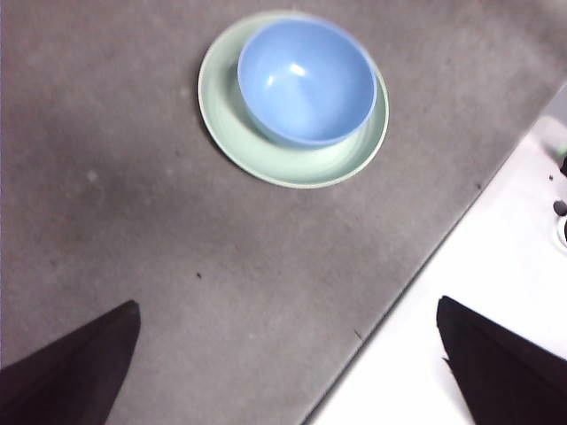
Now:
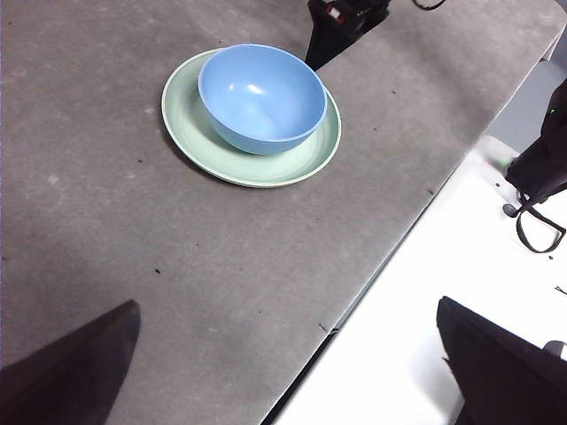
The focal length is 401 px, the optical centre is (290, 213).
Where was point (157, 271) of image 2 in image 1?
[198, 275]
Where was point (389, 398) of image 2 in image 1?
[417, 404]
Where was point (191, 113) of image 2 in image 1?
[228, 99]
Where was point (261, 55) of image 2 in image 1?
[306, 30]
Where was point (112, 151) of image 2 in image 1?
[148, 143]
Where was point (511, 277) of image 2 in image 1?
[551, 282]
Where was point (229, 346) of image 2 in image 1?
[268, 351]
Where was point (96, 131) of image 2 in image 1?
[130, 119]
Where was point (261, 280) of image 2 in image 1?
[299, 284]
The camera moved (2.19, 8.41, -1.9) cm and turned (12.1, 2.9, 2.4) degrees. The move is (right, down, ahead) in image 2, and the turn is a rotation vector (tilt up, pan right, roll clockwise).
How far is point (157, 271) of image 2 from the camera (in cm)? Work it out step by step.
In image 1: (198, 275)
Lens distortion: small
Corrected for the turn = (198, 275) rotated by (-12.1, -2.9, -2.4) degrees = (175, 372)
Shift in y = 372 − 271 = 101 px
Pixels from centre = 372 − 213 = 159 px
Depth = (focal length × move down − pixels from centre × move ahead) / shift = (401 × 8.41 − 159 × (-1.9)) / 101 = (3372.41 − (-302.1)) / 101 = 3674.51 / 101 = 36.4 cm
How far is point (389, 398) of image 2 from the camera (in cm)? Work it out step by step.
In image 1: (417, 404)
Lens distortion: small
Corrected for the turn = (417, 404) rotated by (-12.1, -2.9, -2.4) degrees = (421, 511)
Shift in y = 511 − 398 = 113 px
Pixels from centre = 511 − 213 = 298 px
Depth = (focal length × move down − pixels from centre × move ahead) / shift = (401 × 8.41 − 298 × (-1.9)) / 113 = (3372.41 − (-566.2)) / 113 = 3938.61 / 113 = 34.9 cm
